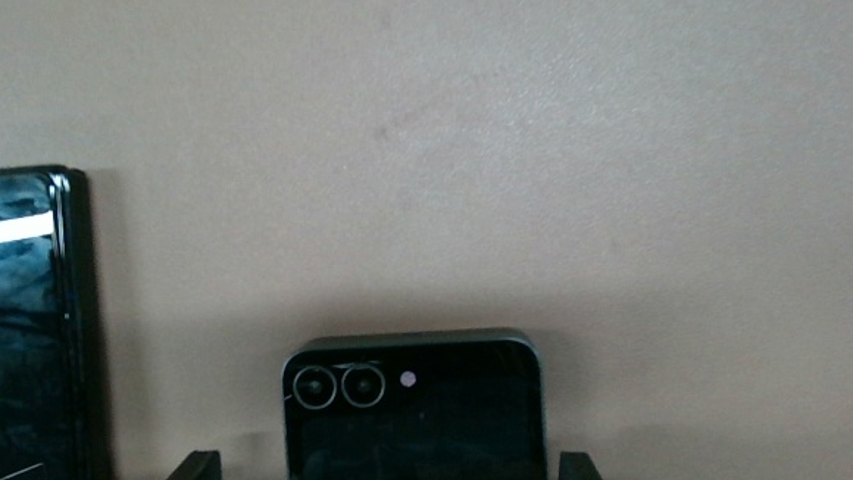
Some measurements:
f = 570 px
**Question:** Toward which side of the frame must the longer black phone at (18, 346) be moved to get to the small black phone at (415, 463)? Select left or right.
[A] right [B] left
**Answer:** A

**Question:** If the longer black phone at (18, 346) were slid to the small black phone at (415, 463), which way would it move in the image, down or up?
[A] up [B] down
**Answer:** B

